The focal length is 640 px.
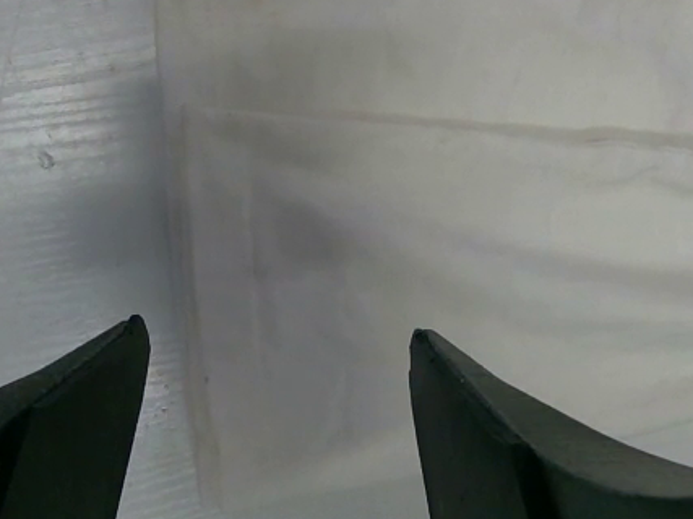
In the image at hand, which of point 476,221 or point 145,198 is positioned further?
point 476,221

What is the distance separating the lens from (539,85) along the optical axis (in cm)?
24.3

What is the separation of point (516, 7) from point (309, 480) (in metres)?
0.196

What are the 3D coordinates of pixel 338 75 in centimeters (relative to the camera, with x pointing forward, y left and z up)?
(22.1, 0.3, 6.4)

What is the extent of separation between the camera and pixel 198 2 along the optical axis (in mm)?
203

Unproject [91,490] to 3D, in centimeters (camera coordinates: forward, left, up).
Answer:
(10.9, 4.5, -4.1)

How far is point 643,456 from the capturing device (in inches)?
3.22

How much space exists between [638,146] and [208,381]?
192 millimetres

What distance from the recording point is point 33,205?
0.660 feet

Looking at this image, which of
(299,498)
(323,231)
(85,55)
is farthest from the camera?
(299,498)

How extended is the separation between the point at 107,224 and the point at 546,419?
16.3 cm

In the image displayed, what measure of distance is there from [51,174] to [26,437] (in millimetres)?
139

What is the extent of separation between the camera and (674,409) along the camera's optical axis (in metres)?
0.293

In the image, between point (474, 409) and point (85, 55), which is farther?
point (85, 55)

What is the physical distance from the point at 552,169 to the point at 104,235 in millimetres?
169

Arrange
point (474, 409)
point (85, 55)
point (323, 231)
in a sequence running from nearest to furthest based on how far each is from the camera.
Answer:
point (474, 409) → point (85, 55) → point (323, 231)

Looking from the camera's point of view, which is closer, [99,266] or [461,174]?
[99,266]

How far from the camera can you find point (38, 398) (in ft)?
0.305

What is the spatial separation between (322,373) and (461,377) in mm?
137

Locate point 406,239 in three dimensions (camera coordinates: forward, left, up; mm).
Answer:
(240, -22, 8)

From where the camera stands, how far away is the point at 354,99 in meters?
0.225

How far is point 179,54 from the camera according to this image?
8.06 inches

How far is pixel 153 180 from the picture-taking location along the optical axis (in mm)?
211
